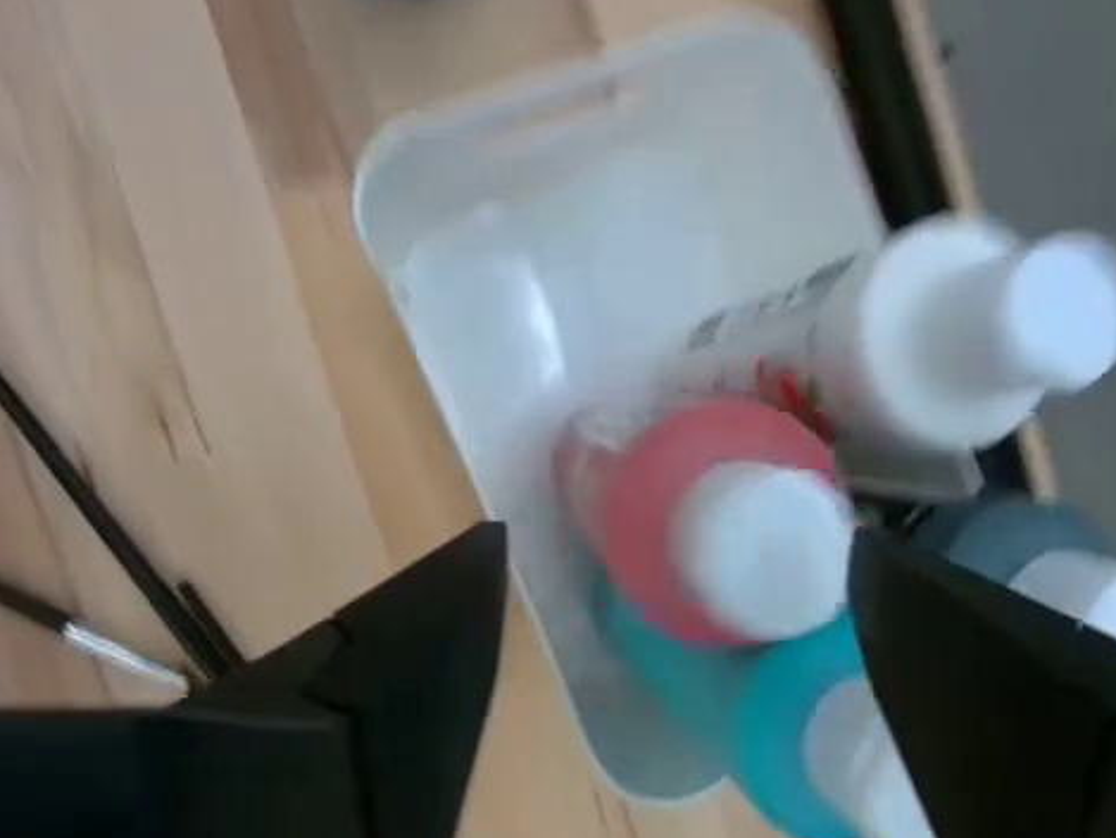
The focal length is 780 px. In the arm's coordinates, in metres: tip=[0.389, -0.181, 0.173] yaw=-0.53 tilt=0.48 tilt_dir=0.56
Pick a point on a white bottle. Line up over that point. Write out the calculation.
White bottle: pixel (917, 348)
Spot straight below the gripper: (587, 528)
Error right in the image ≈ 0.063 m
Error up in the image ≈ 0.038 m
Image right, in the arm's axes = (cos(yaw), sin(yaw)) = (cos(-0.53), sin(-0.53)) = (0.863, -0.506)
Image up, in the arm's axes = (-sin(yaw), cos(yaw)) = (0.506, 0.863)
Move = error right * image right + error up * image up = 0.063 * (0.863, -0.506) + 0.038 * (0.506, 0.863) = (0.074, 0.001) m
New position = tip + move = (0.389, -0.181) + (0.074, 0.001) = (0.463, -0.180) m
Length of the move = sqrt(0.074^2 + 0.001^2) = 0.074 m
Lined up before the move (within 0.02 m)? 0.074 >= 0.02, so no
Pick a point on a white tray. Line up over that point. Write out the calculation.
White tray: pixel (624, 194)
Spot straight below the gripper: (587, 528)
Error right in the image ≈ 0.037 m
Error up in the image ≈ 0.118 m
Image right, in the arm's axes = (cos(yaw), sin(yaw)) = (cos(-0.53), sin(-0.53)) = (0.863, -0.506)
Image up, in the arm's axes = (-sin(yaw), cos(yaw)) = (0.506, 0.863)
Move = error right * image right + error up * image up = 0.037 * (0.863, -0.506) + 0.118 * (0.506, 0.863) = (0.092, 0.083) m
New position = tip + move = (0.389, -0.181) + (0.092, 0.083) = (0.481, -0.098) m
Length of the move = sqrt(0.092^2 + 0.083^2) = 0.124 m
Lined up before the move (within 0.02 m)? 0.124 >= 0.02, so no
